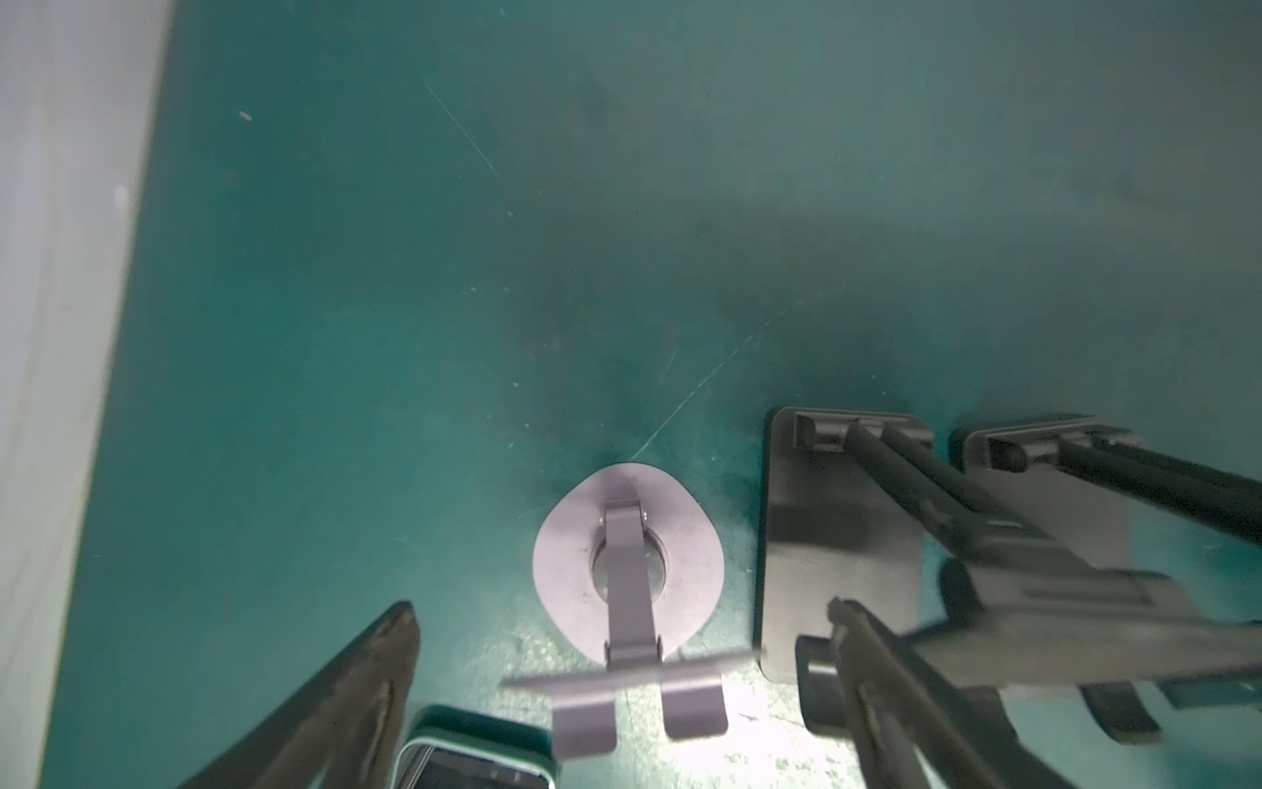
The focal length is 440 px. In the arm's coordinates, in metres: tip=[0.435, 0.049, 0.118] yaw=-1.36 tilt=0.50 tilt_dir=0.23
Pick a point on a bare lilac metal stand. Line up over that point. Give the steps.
Bare lilac metal stand: at (629, 586)
Spot straight below the gripper: (620, 515)
Error right in the image ~ 0.003 m
Error up in the image ~ -0.019 m
Image right, in the arm's axes = (cos(yaw), sin(yaw)) = (cos(-1.36), sin(-1.36)) = (0.209, -0.978)
Image up, in the arm's axes = (-sin(yaw), cos(yaw)) = (0.978, 0.209)
Move = error right * image right + error up * image up = 0.003 * (0.209, -0.978) + (-0.019) * (0.978, 0.209) = (-0.018, -0.007) m
Goal = tip + move = (0.435, 0.049) + (-0.018, -0.007) = (0.417, 0.042) m
Length of the move = sqrt((-0.018)**2 + (-0.007)**2) = 0.019 m
Lined up before the move (within 0.02 m)? 0.019 < 0.02, so yes
